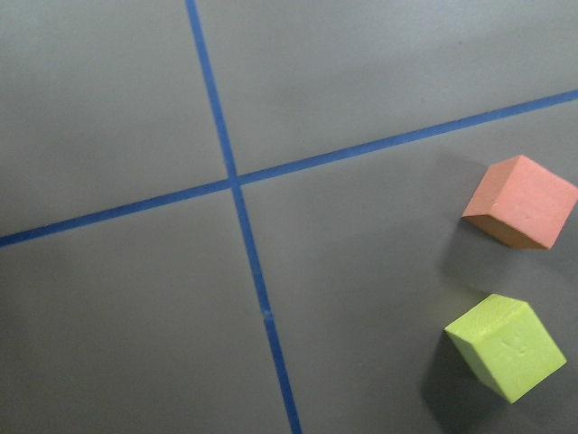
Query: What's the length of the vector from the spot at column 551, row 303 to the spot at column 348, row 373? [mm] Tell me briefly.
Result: 214 mm or so.
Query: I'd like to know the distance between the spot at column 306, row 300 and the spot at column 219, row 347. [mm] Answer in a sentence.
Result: I get 96 mm.
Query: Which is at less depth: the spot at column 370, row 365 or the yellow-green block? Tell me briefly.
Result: The yellow-green block, by the look of it.
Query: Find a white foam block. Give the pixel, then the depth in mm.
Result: This image doesn't seem to have a white foam block in it.
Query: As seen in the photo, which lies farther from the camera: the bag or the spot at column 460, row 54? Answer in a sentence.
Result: This photo doesn't show any bag.
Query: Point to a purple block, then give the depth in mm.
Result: The camera can't see the purple block from here.
